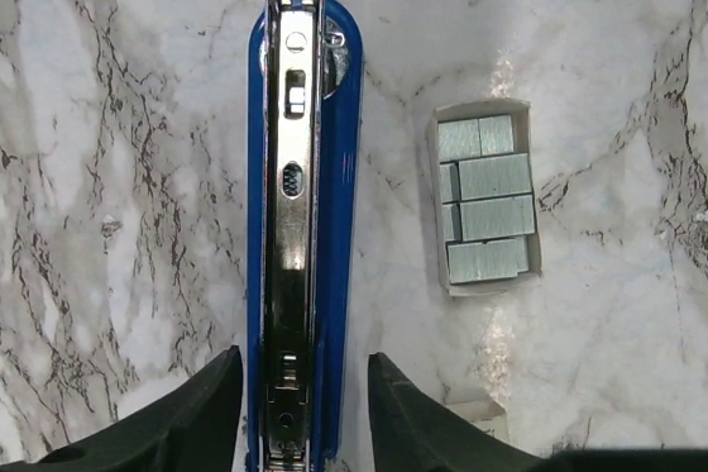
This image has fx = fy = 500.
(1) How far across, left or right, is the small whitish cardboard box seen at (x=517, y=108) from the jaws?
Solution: right by 6.6 cm
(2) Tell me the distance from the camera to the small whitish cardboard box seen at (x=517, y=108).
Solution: ~15.3 cm
